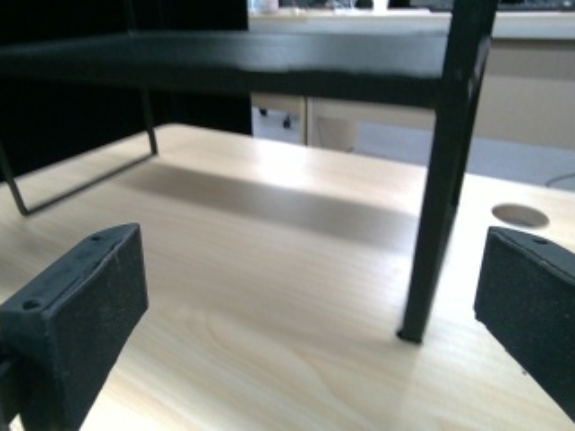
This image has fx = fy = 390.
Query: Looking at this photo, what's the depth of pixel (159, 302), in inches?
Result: 12.1 in
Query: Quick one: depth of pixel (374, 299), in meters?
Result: 0.309 m
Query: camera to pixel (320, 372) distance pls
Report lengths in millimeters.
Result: 248 mm
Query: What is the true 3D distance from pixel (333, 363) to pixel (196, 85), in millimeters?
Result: 201 mm
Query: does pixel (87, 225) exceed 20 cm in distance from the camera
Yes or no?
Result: yes
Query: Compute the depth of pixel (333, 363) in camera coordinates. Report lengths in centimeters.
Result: 25.4 cm
